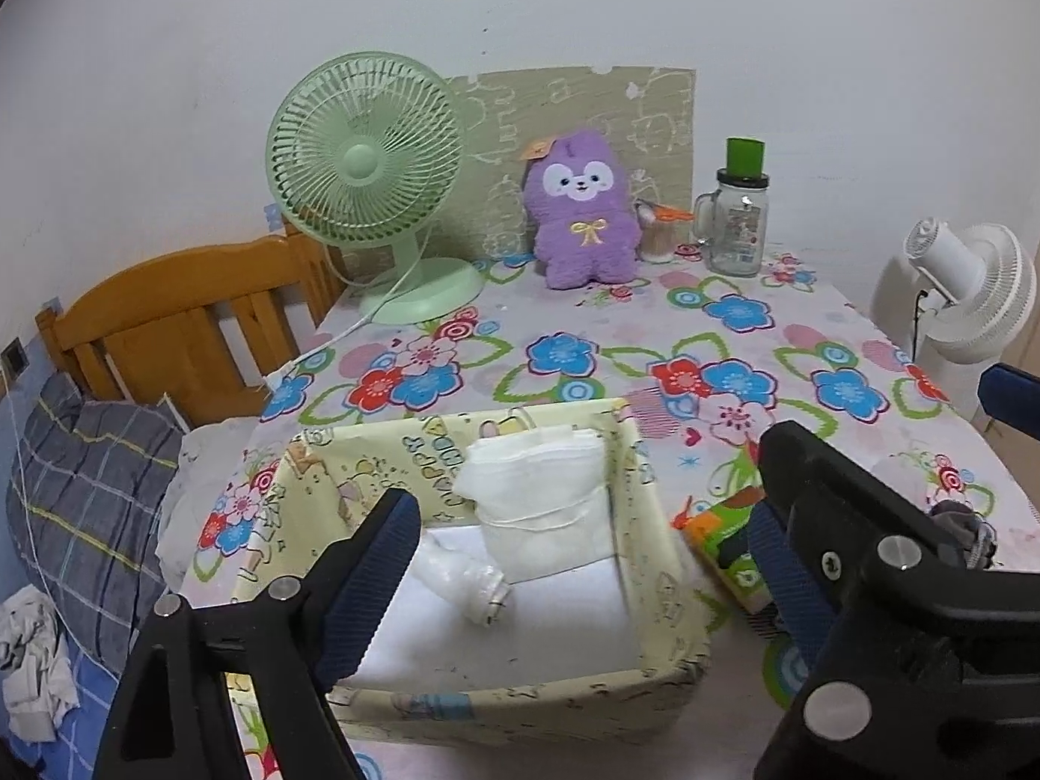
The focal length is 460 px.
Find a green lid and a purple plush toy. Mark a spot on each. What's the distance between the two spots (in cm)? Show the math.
Green lid: at (744, 155), depth: about 52.0 cm
Purple plush toy: at (577, 192), depth: about 55.8 cm
Difference across the image: about 22.0 cm
Depth difference = 55.8 - 52.0 = 3.8 cm
Distance = sqrt(difference across the image^2 + depth difference^2) = sqrt(22.0^2 + 3.8^2) = 22.3 cm
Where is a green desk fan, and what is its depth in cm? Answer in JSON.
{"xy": [366, 141], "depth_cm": 37.3}
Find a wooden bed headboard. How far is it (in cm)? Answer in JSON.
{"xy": [191, 364], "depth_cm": 66.9}
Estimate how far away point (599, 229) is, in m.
0.56
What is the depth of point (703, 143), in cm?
63.3
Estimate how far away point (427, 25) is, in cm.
48.2
